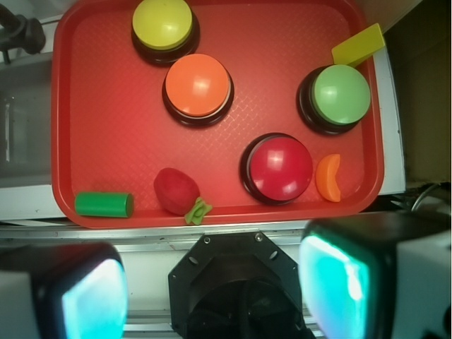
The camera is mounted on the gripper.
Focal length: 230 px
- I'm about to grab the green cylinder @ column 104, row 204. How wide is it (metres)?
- 0.029 metres
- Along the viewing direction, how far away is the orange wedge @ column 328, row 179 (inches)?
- 11.1 inches
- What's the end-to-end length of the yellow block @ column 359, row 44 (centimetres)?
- 6.4 centimetres
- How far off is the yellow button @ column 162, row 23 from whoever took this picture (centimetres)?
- 26.6 centimetres
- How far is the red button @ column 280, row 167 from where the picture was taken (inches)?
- 10.2 inches
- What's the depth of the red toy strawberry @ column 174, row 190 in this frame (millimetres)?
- 268 millimetres
